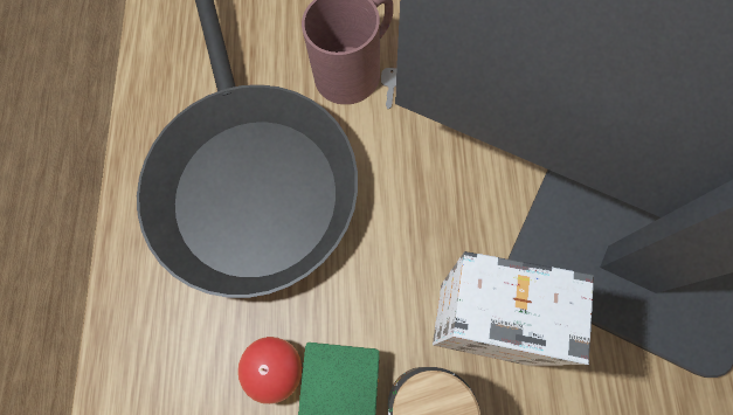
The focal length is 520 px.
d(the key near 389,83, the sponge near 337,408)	36.5 cm.
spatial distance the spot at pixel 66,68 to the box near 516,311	165.2 cm.
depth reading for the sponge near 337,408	48.1 cm.
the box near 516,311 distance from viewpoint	37.9 cm.
